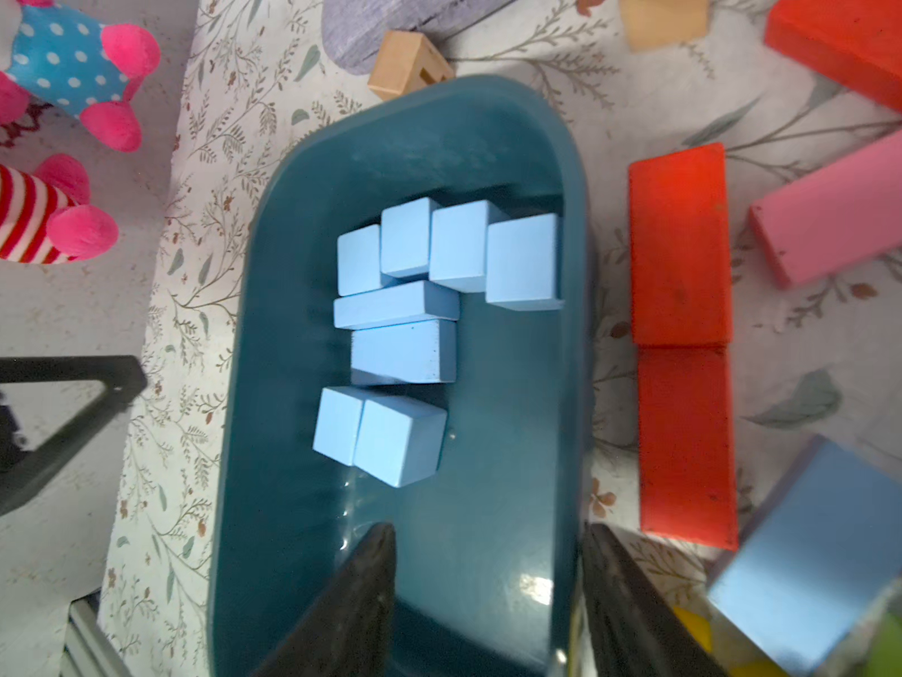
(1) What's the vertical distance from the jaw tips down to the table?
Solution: To bring its tips level with the table, the hand must descend 7.5 cm.
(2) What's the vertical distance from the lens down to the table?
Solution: The lens's height over the table is 16.3 cm.
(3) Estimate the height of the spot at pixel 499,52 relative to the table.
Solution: Relative to the table, the height of the spot at pixel 499,52 is 0.0 cm.
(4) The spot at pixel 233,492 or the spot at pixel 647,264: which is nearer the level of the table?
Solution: The one that's lower is the spot at pixel 647,264.
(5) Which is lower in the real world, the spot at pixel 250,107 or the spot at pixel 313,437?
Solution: Of the spot at pixel 250,107 and the spot at pixel 313,437, the spot at pixel 250,107 is lower.
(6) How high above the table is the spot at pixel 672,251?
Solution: Relative to the table, the height of the spot at pixel 672,251 is 2.9 cm.
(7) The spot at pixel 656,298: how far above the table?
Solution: Relative to the table, the height of the spot at pixel 656,298 is 2.9 cm.
